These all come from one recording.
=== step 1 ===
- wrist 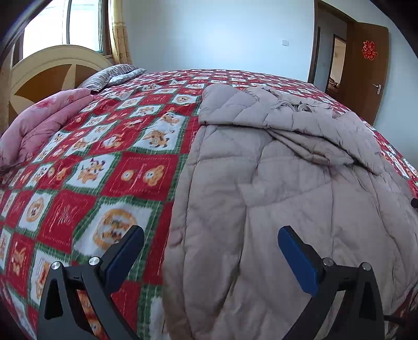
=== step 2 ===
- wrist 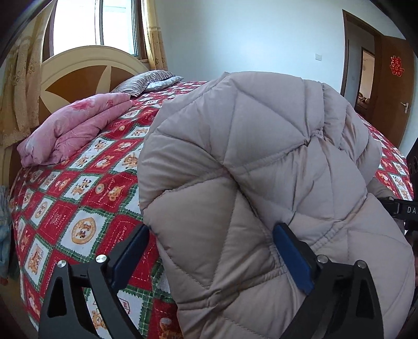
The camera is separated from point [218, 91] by 12.0 centimetres.
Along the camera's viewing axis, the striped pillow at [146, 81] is 99.4 centimetres out.
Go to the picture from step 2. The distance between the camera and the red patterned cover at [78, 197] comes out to 23.5 centimetres.
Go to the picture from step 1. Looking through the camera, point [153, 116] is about 35.7 centimetres away.
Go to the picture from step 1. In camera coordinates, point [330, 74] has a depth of 260.6 centimetres.
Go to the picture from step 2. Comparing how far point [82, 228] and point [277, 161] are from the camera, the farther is point [82, 228].
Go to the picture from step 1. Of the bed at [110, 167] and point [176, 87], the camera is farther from point [176, 87].
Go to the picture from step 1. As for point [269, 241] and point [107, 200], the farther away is point [107, 200].
